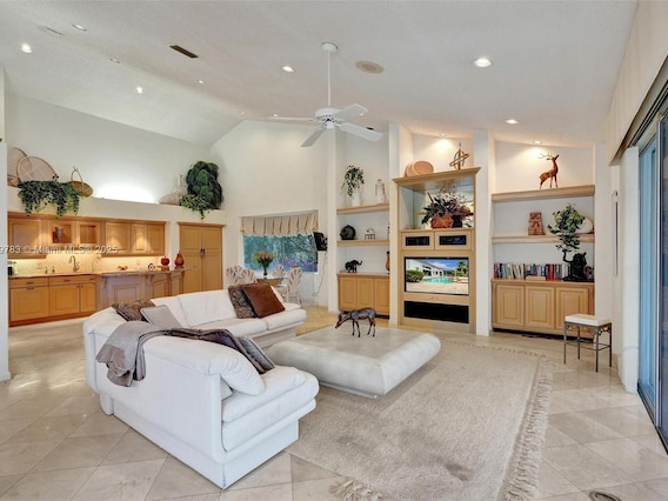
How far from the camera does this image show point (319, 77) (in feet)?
14.4

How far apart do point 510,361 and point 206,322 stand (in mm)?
3633

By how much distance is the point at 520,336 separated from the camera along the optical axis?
5340mm

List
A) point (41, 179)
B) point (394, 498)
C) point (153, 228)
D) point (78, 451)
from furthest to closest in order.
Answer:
point (153, 228) → point (41, 179) → point (78, 451) → point (394, 498)

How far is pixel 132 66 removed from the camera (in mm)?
5287

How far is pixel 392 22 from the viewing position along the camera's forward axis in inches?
113

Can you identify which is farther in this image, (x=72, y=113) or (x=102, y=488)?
(x=72, y=113)

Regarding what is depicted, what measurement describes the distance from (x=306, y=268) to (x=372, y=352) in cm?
561

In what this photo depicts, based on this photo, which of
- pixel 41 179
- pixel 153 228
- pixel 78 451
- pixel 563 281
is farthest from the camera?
pixel 153 228

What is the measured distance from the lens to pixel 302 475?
2.13m

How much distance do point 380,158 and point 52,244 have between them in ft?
21.5

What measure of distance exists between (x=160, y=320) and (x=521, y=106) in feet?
14.6

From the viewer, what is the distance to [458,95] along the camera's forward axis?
4.12m

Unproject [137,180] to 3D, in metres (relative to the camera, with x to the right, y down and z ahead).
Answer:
(-4.63, -1.65, 8.65)

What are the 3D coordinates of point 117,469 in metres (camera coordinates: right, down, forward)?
(-1.31, 1.33, 2.23)

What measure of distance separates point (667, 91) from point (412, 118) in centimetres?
365

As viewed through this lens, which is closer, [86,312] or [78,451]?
[78,451]

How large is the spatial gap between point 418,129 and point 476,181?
4.64 feet

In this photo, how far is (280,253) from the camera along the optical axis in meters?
9.30

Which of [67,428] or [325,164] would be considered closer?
[67,428]

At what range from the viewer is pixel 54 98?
714cm

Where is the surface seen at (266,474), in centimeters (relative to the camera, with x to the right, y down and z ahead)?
(-40, 132, 215)

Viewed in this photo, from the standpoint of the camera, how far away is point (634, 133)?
288cm
